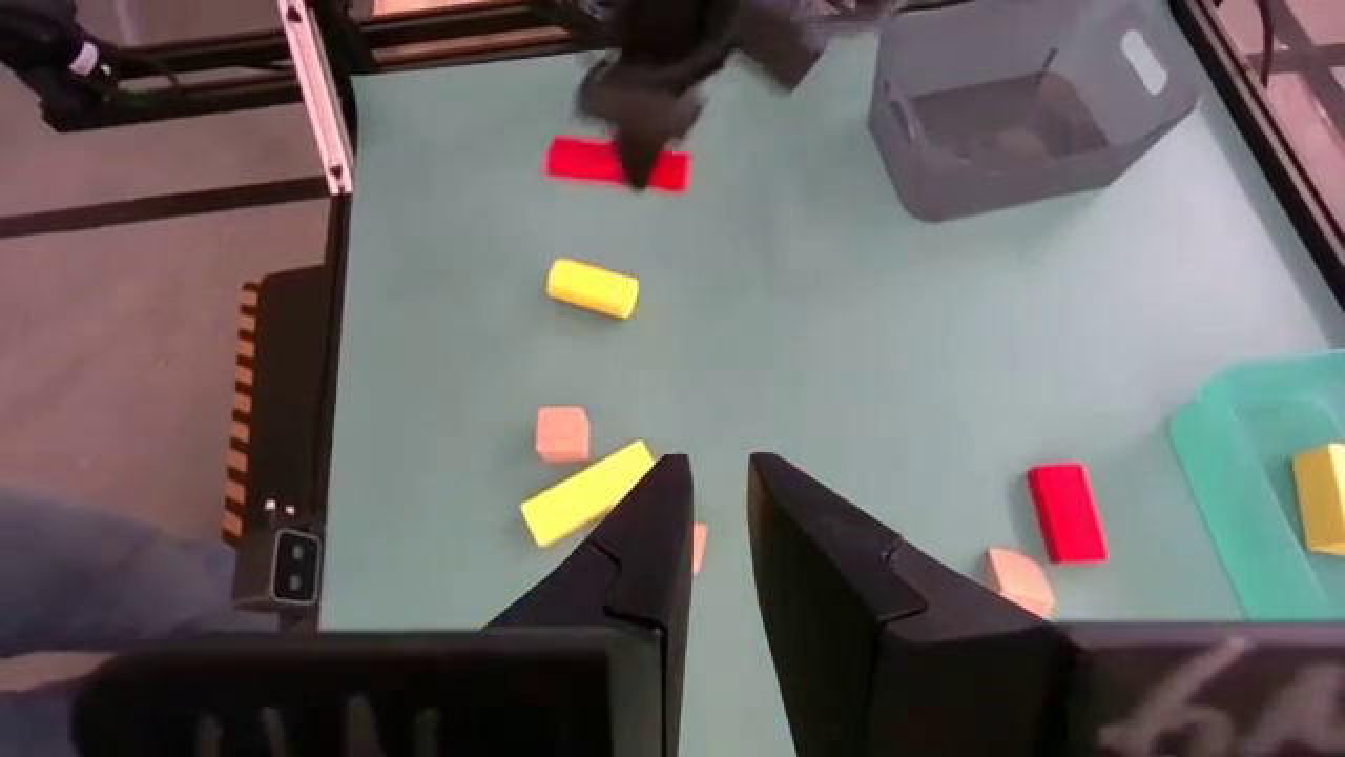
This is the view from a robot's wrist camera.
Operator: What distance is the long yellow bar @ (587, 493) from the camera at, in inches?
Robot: ~17.3 inches
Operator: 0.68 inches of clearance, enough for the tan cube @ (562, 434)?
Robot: no
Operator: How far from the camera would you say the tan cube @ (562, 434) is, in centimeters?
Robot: ~44.6 centimeters
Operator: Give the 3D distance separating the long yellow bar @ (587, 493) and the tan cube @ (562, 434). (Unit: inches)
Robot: ~1.6 inches
